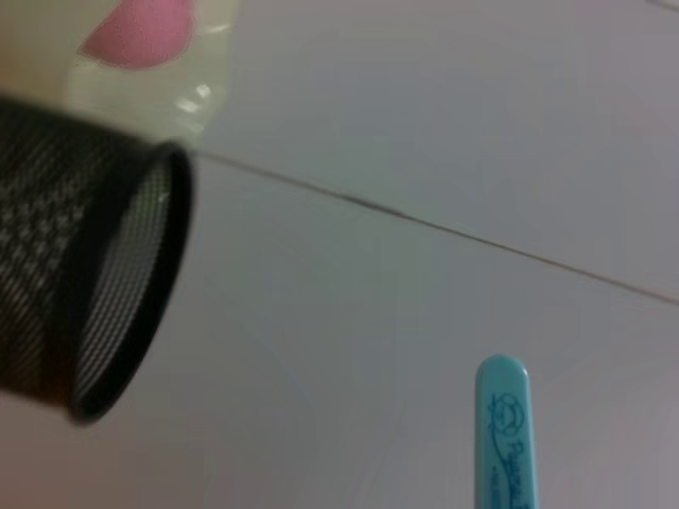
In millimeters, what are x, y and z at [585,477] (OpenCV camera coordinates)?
(150, 140, 409)

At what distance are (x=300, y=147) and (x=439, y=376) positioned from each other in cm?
21.2

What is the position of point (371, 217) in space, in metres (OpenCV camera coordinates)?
(0.019, -0.029, 0.484)

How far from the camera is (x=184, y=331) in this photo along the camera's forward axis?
404mm

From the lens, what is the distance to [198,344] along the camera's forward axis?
40.2 cm

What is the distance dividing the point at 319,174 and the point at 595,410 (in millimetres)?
260

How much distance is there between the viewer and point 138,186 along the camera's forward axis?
15.3 cm

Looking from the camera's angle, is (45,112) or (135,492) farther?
(135,492)

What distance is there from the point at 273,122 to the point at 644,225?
1.036 feet

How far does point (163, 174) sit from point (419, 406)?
272 millimetres

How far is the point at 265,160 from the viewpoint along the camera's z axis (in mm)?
496

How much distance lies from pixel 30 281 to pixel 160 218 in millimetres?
63

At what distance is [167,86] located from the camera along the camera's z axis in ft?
1.27

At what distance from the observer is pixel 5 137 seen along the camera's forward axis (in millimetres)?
153

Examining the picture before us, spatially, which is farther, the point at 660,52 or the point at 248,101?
the point at 660,52

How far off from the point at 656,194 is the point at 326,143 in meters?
0.29

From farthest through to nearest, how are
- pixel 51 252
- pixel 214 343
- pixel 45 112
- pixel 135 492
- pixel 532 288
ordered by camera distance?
1. pixel 532 288
2. pixel 214 343
3. pixel 135 492
4. pixel 45 112
5. pixel 51 252

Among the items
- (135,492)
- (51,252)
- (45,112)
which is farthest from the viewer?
(135,492)

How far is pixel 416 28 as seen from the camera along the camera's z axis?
0.63m

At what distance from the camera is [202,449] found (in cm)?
37.1

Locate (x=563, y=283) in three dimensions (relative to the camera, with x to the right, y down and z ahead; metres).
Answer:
(0.163, 0.021, 0.485)

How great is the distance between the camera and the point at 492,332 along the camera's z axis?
45.0 cm

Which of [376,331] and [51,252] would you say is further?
[376,331]
